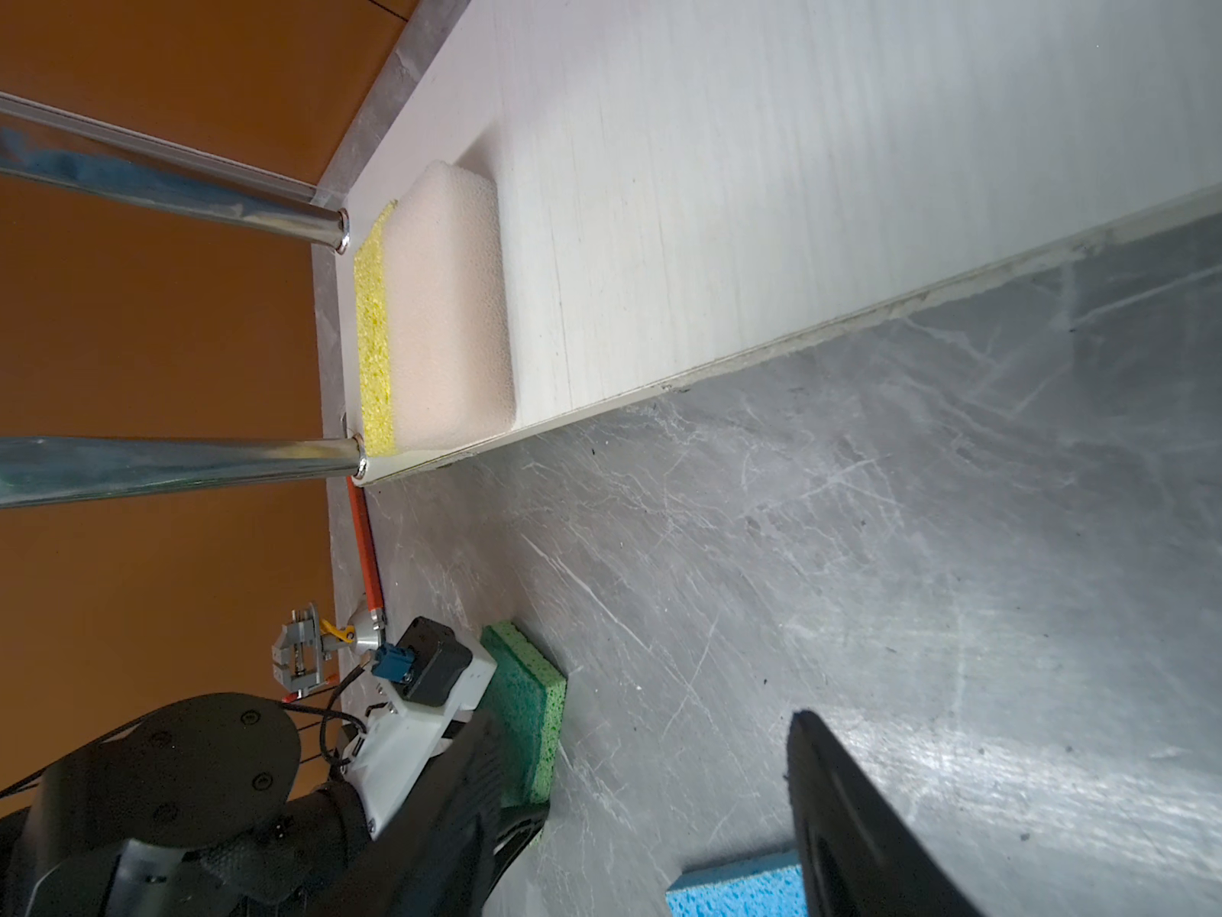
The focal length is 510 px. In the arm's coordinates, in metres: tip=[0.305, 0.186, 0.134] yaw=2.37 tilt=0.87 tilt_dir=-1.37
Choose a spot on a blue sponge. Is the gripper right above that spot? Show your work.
Blue sponge: pixel (754, 886)
Where the gripper would land: (891, 597)
Error right in the image ≈ -0.047 m
Error up in the image ≈ -0.118 m
Image right, in the arm's axes = (cos(yaw), sin(yaw)) = (cos(2.37), sin(2.37)) = (-0.717, 0.697)
Image up, in the arm's axes = (-sin(yaw), cos(yaw)) = (-0.697, -0.717)
Move = error right × image right + error up × image up = -0.047 × (-0.717, 0.697) + (-0.118) × (-0.697, -0.717) = (0.116, 0.052) m
Goal = tip + move = (0.305, 0.186) + (0.116, 0.052) = (0.421, 0.238) m
Length of the move = √(0.116² + 0.052²) = 0.127 m
Lined up (within 0.02 m)? 0.127 ≥ 0.02, so no
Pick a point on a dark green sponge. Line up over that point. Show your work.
Dark green sponge: pixel (525, 695)
Where the gripper would land: (891, 597)
Error right in the image ≈ -0.209 m
Error up in the image ≈ -0.098 m
Image right, in the arm's axes = (cos(yaw), sin(yaw)) = (cos(2.37), sin(2.37)) = (-0.717, 0.697)
Image up, in the arm's axes = (-sin(yaw), cos(yaw)) = (-0.697, -0.717)
Move = error right × image right + error up × image up = -0.209 × (-0.717, 0.697) + (-0.098) × (-0.697, -0.717) = (0.218, -0.075) m
Goal = tip + move = (0.305, 0.186) + (0.218, -0.075) = (0.523, 0.111) m
Length of the move = √(0.218² + (-0.075)²) = 0.231 m
Already lined up (within 0.02 m)? 0.231 ≥ 0.02, so no
